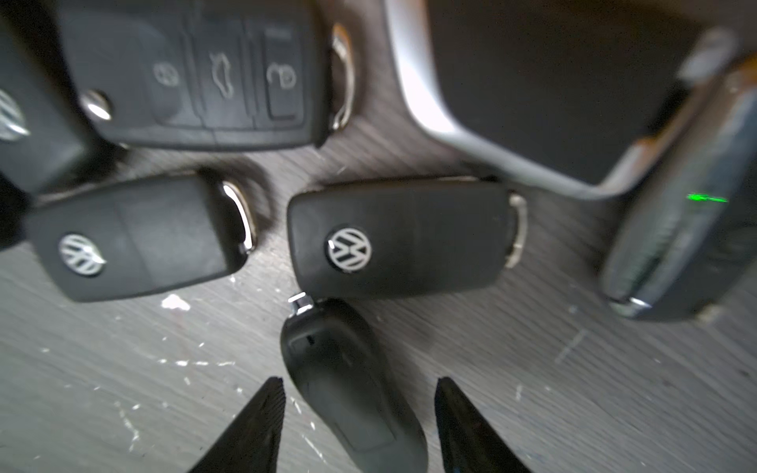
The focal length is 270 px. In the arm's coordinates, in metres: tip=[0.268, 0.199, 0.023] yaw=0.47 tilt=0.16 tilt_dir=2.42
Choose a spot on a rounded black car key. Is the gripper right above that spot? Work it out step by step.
Rounded black car key: pixel (347, 393)
Going straight down, the gripper lands at: (369, 388)
Gap right in the picture ≈ -0.007 m
Gap up in the picture ≈ 0.005 m
Picture right, in the arm's axes = (cos(yaw), sin(yaw)) = (cos(0.47), sin(0.47)) = (0.892, 0.453)
Picture up, in the arm's axes = (-sin(yaw), cos(yaw)) = (-0.453, 0.892)
Move = gap right × picture right + gap up × picture up = -0.007 × (0.892, 0.453) + 0.005 × (-0.453, 0.892) = (-0.009, 0.001) m
Goal = tip + move = (0.268, 0.199) + (-0.009, 0.001) = (0.259, 0.200) m
Distance to move = √((-0.009)² + 0.001²) = 0.009 m
Lined up (within 0.02 m)? 0.009 < 0.02, so yes
